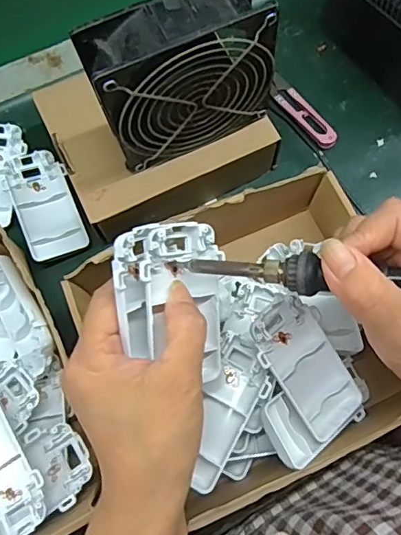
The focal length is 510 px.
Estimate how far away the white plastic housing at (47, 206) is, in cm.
42.2
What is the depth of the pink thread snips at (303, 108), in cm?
47.4
